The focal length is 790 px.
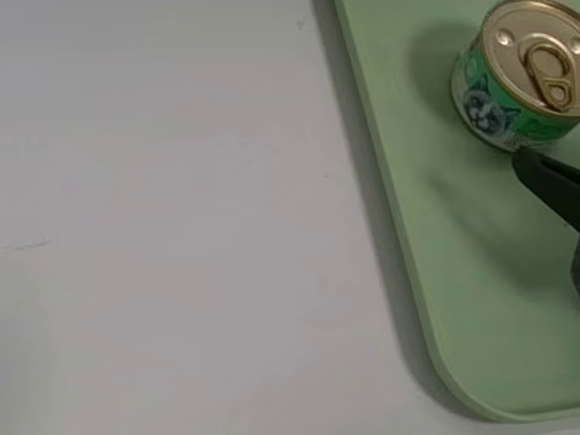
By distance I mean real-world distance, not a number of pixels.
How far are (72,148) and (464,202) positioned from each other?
17.1 centimetres

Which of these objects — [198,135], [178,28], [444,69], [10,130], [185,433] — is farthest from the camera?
[444,69]

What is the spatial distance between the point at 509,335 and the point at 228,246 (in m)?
0.12

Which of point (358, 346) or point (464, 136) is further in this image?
point (464, 136)

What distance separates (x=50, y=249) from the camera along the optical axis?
0.29m

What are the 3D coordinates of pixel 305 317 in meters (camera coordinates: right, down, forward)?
(0.006, 0.040, 0.311)

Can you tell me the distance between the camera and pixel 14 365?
268 millimetres

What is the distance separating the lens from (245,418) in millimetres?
285

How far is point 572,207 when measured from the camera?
314mm

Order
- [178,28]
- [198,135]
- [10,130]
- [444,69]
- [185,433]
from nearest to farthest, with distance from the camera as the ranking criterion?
[185,433] < [10,130] < [198,135] < [178,28] < [444,69]

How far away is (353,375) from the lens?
12.06 inches

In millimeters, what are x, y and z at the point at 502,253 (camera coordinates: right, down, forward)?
(91, 16, 352)

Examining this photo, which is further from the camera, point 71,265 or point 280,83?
point 280,83

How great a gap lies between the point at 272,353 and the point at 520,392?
103mm

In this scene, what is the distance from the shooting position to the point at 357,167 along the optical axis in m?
0.35

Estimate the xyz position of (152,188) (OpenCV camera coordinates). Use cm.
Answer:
(-5.6, -1.2, 31.8)

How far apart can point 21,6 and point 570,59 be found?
243mm

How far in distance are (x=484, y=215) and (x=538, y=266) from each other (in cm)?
3.2

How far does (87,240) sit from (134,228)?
0.02 meters

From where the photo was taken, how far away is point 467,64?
36.6cm

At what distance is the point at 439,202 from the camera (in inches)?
13.96

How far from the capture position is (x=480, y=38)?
14.15 inches

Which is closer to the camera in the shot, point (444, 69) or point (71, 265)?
point (71, 265)
